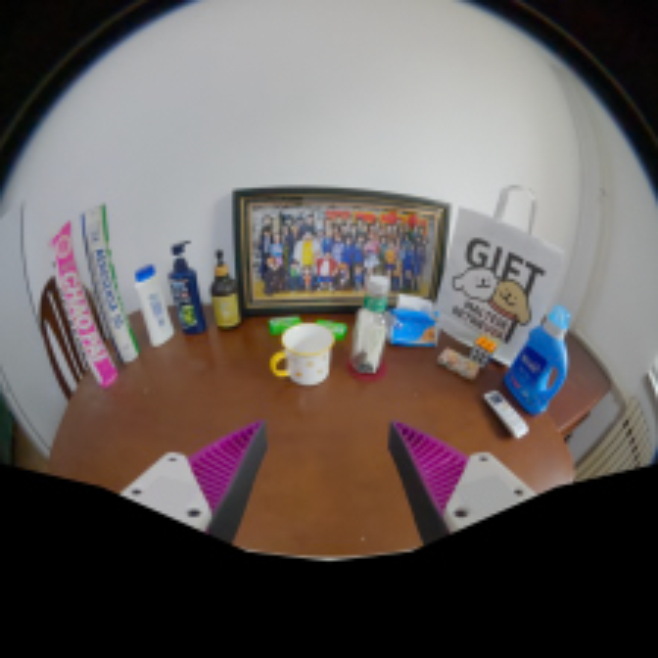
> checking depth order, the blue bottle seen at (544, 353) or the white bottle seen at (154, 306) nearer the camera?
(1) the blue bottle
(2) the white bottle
1
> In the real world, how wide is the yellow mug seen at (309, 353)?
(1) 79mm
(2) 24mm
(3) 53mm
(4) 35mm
1
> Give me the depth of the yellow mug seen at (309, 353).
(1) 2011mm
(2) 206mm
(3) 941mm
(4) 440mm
4
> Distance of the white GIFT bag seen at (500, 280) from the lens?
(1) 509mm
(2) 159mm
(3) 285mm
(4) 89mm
1
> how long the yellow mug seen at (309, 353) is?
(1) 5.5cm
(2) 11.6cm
2
